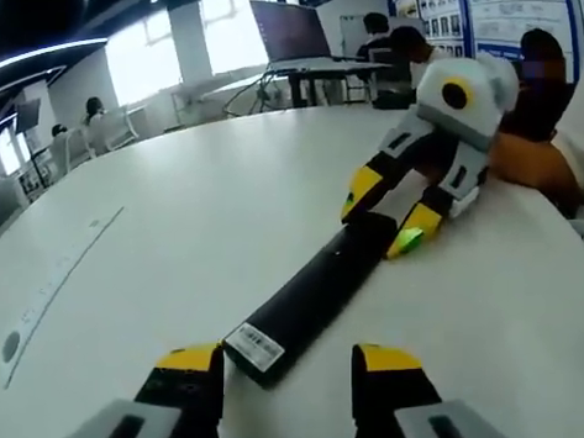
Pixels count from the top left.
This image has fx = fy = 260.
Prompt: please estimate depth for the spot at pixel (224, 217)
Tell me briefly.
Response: 0.253 meters, roughly.

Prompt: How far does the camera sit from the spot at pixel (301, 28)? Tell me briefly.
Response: Depth: 0.718 meters.

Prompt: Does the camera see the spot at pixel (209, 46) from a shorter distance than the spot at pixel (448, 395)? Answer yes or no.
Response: No

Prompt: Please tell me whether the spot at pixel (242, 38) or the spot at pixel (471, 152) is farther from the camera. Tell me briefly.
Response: The spot at pixel (242, 38), by depth.

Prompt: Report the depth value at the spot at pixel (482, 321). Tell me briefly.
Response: Around 0.120 meters.

